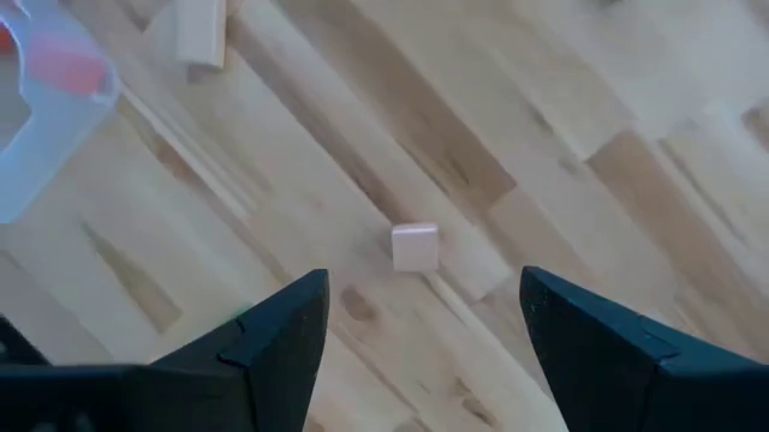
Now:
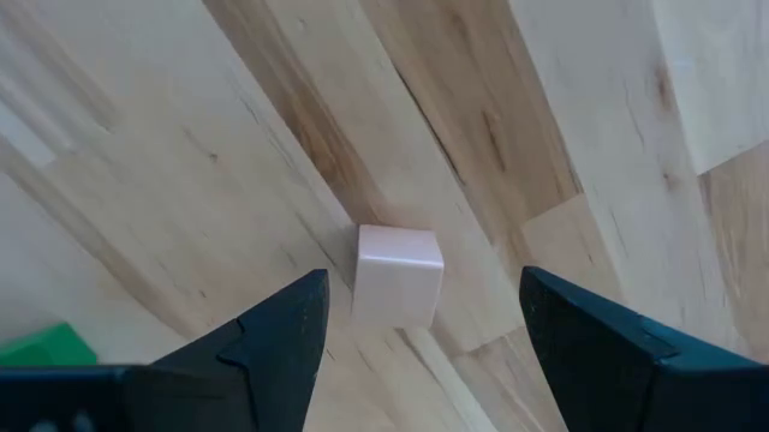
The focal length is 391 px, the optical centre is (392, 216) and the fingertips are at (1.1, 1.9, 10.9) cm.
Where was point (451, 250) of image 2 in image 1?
[449, 231]
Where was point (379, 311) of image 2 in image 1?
[407, 267]
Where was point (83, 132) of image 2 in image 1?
[259, 198]
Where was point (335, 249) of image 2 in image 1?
[384, 241]
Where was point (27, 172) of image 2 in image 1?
[236, 223]
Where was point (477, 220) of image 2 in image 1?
[460, 212]
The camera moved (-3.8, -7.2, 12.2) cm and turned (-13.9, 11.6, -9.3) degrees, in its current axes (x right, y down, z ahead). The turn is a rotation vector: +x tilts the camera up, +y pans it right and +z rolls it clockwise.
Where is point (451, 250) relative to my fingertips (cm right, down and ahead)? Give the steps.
Match in image 1: (449, 231)
Lens distortion: small
With the camera's turn undone = (449, 231) rotated by (13.9, -11.6, 9.3) degrees = (374, 138)
Disparity in y = 138 − 250 = -112 px
Pixels from centre = 138 − 216 = -78 px
Depth = (focal length × move down − pixels from centre × move ahead) ÷ disparity = (391 × (-7.2) − (-78) × 12.2) ÷ (-112) = (-2815.2 − (-951.6)) ÷ (-112) = -1863.6 ÷ (-112) = 16.6 cm
Right of the camera = (x − centre x) × depth ÷ focal length = (451 − 392) × 16.6 ÷ 391 = 2.5 cm
Down from the camera = (y − centre y) × depth ÷ focal length = (250 − 216) × 16.6 ÷ 391 = 1.4 cm
From the fingertips = (right, down, depth) − fingertips = (2.5, 1.4, 16.6) − (1.1, 1.9, 10.9) = (1.4, -0.5, 5.7) cm
Between the fingers? no
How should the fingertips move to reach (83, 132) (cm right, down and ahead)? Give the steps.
Match in image 1: (259, 198)
Lens distortion: small
With the camera's turn undone = (259, 198) rotated by (13.9, -11.6, 9.3) degrees = (167, 61)
Disparity in x = 167 − 83 = 84 px
Pixels from centre = 167 − 392 = -225 px
Depth = (focal length × move right − pixels from centre × move ahead) ÷ disparity = (391 × (-3.8) − (-225) × 12.2) ÷ 84 = (-1485.8 − (-2745)) ÷ 84 = 1259.2 ÷ 84 = 15.0 cm
Right of the camera ≈ -12.1 cm
Down from the camera ≈ -3.3 cm
From the fingertips = (right, down, depth) − fingertips = (-12.1, -3.3, 15.0) − (1.1, 1.9, 10.9) = (-13.2, -5.2, 4.1) cm
Between the fingers? no
